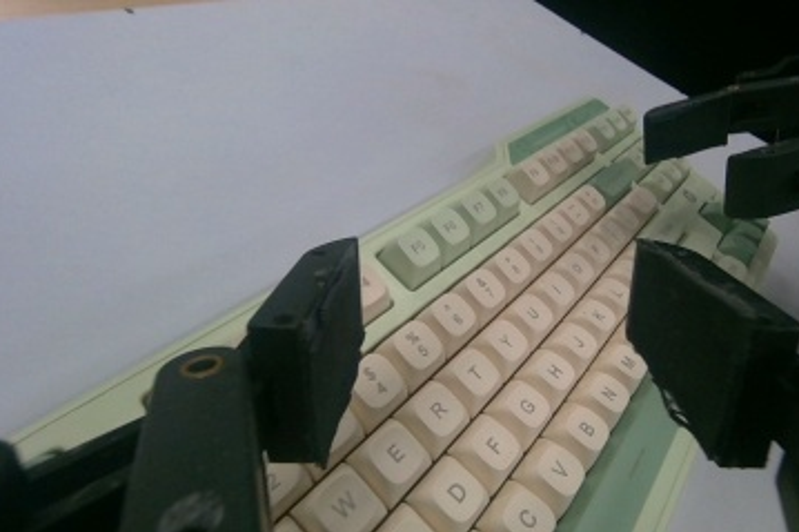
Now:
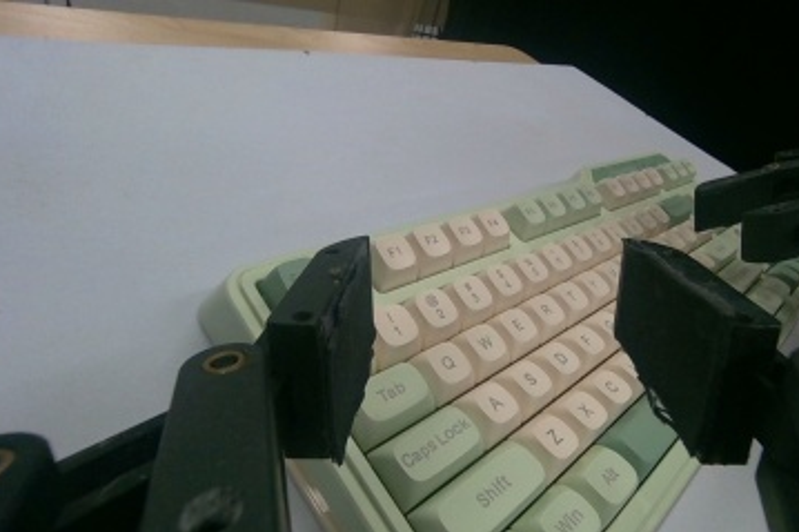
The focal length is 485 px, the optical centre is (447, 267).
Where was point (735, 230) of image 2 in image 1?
[684, 191]
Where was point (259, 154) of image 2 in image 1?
[43, 200]
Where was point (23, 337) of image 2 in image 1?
out of view
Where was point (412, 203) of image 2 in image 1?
[277, 232]
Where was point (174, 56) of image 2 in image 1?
out of view
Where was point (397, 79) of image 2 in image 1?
[261, 33]
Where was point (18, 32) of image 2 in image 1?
out of view
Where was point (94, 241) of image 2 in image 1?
out of view
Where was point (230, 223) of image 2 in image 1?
out of view
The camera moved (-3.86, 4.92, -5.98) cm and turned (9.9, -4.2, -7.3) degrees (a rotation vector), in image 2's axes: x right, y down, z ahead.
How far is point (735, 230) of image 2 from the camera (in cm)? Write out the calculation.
Match in image 1: (684, 191)
Lens distortion: small
Corrected for the turn = (684, 191) rotated by (-9.9, 4.2, 7.3) degrees = (731, 308)
Disparity in y = 308 - 230 = 78 px
Pixels from centre = 308 - 267 = 41 px
Depth = (focal length * move down - pixels from centre * move ahead) / disparity = (485 * 4.92 - 41 * (-5.98)) / 78 = (2386.2 - (-245.18)) / 78 = 2631.38 / 78 = 33.7 cm
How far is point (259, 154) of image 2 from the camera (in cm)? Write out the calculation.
Match in image 1: (43, 200)
Lens distortion: small
Corrected for the turn = (43, 200) rotated by (-9.9, 4.2, 7.3) degrees = (111, 240)
Disparity in x = 111 - 259 = -148 px
Pixels from centre = 111 - 447 = -336 px
Depth = (focal length * move right - pixels from centre * move ahead) / disparity = (485 * (-3.86) - (-336) * (-5.98)) / (-148) = (-1872.1 - 2009.28) / (-148) = -3881.38 / (-148) = 26.2 cm
